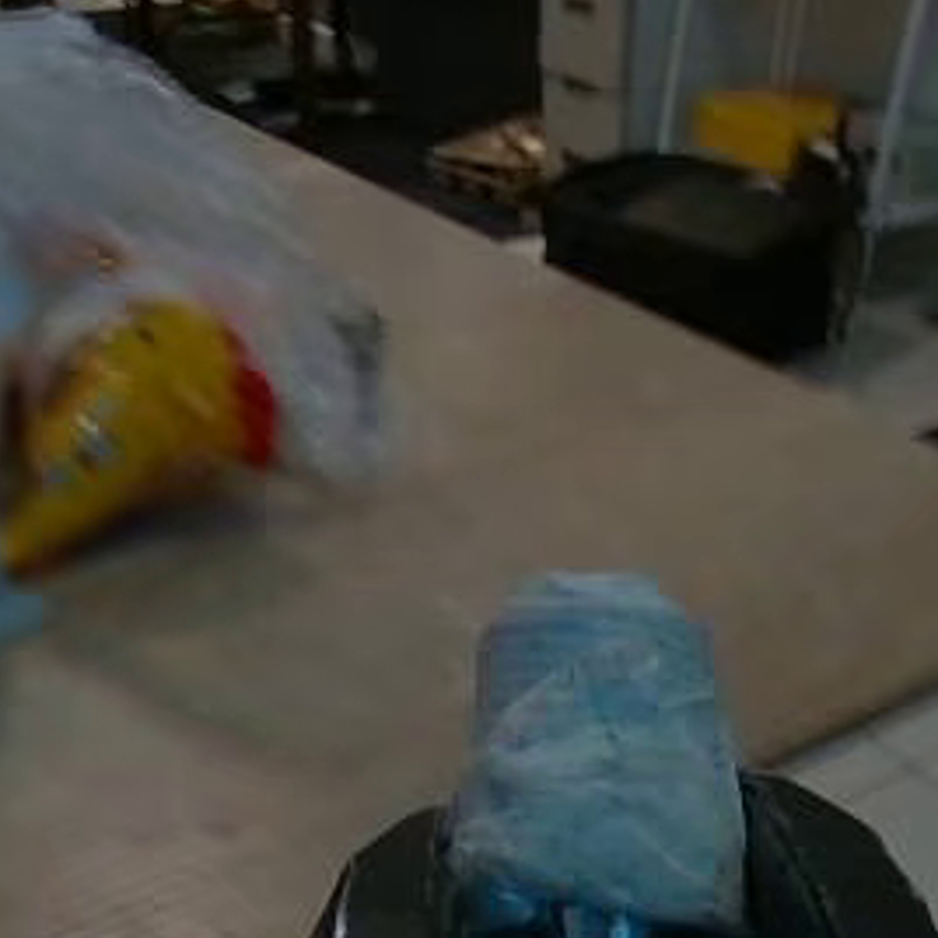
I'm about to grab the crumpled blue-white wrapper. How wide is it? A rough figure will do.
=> 2 centimeters
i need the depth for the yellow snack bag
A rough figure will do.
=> 36 centimeters
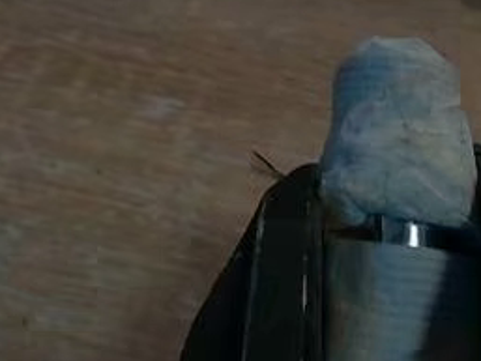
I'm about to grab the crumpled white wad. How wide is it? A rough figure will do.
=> 2 centimeters
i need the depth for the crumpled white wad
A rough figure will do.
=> 10 centimeters
